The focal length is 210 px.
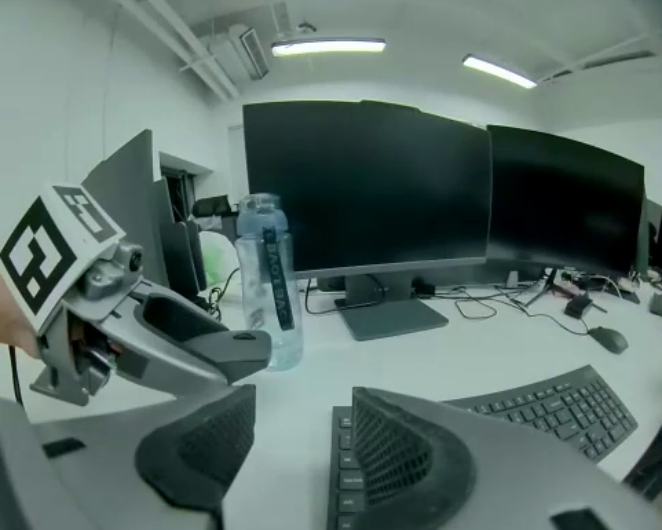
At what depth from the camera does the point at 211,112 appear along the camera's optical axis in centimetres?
237.8

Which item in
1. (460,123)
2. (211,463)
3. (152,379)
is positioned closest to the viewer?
(211,463)

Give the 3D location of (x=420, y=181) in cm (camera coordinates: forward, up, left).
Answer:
(39.2, 16.7, -17.7)

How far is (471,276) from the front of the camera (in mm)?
583

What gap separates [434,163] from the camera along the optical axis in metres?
0.390

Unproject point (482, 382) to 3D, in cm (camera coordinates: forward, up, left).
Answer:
(24.3, -16.1, -22.5)

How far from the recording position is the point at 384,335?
37.6 cm

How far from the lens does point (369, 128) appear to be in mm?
350

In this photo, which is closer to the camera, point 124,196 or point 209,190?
point 124,196

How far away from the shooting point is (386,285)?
1.607ft

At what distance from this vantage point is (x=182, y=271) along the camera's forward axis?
54.8cm

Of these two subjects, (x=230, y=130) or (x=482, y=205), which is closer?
(x=482, y=205)

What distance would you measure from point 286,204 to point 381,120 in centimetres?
23.7

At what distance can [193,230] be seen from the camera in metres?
0.562

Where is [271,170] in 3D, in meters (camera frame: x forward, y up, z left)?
(0.331, 0.163, 0.096)

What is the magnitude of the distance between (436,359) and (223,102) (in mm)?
3652

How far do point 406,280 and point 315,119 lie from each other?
39.8 cm

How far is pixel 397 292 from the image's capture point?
0.505m

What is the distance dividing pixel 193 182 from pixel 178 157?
857mm

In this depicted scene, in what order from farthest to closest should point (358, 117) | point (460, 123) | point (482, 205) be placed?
point (482, 205), point (460, 123), point (358, 117)

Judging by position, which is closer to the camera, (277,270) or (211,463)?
(211,463)

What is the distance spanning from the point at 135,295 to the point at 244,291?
0.498 feet

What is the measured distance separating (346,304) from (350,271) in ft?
0.414
